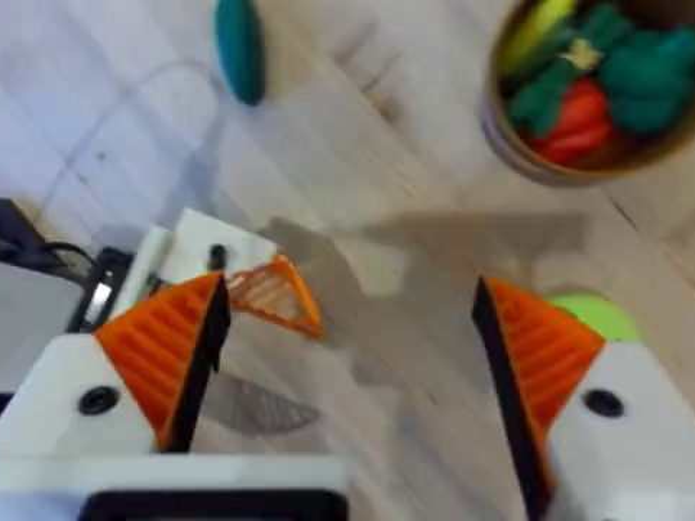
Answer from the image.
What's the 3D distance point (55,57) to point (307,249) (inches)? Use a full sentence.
The vector from point (55,57) to point (307,249) has a length of 11 in.
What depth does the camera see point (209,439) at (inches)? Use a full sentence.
From the lens, point (209,439) is about 18 in away.
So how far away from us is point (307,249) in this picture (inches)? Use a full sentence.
From the lens, point (307,249) is about 17 in away.
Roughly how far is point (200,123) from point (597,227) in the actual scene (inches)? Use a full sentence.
Point (200,123) and point (597,227) are 13 in apart.
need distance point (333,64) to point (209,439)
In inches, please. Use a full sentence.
The estimated distance from point (209,439) to point (333,64) is 13 in.
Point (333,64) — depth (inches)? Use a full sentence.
Point (333,64) lies at roughly 17 in from the camera.
